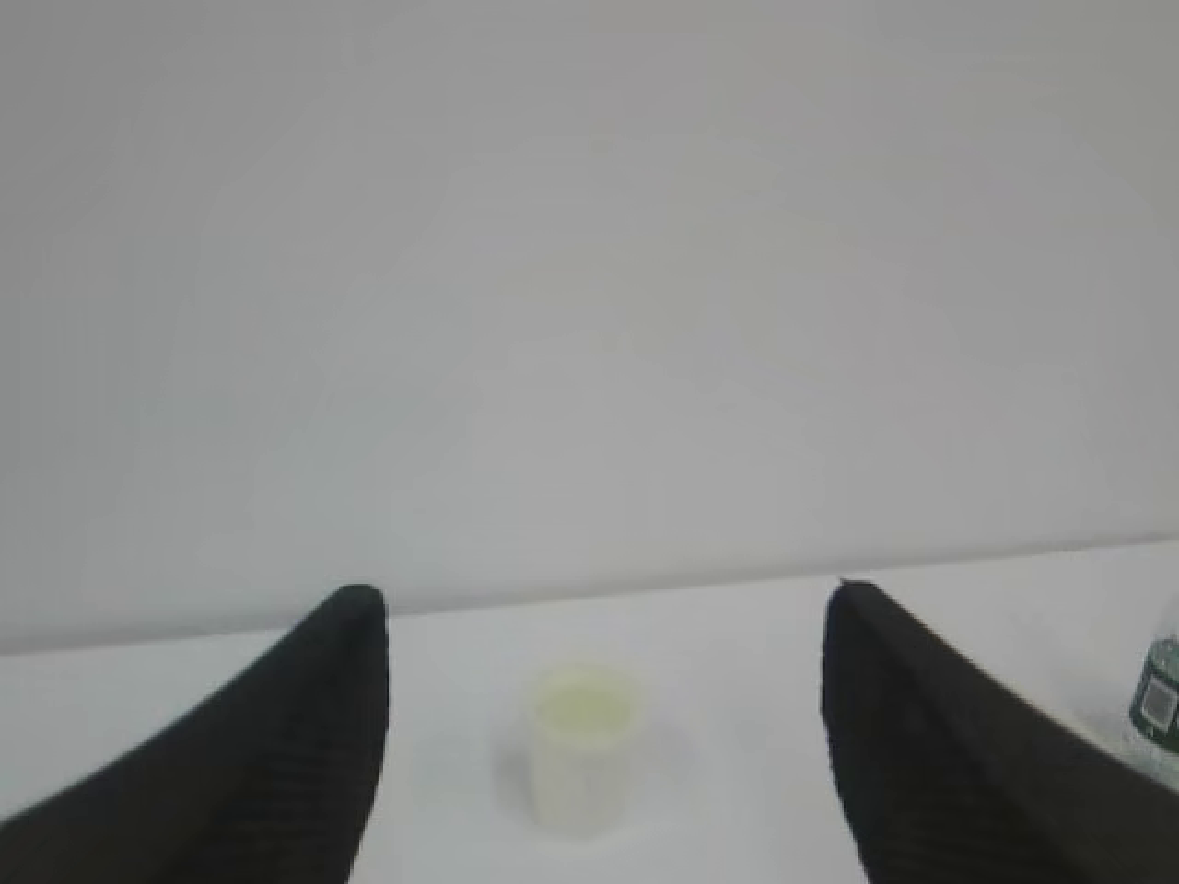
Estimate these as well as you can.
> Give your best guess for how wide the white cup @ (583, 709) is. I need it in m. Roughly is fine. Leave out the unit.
0.06
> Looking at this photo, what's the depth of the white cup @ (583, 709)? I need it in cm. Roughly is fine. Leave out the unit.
54
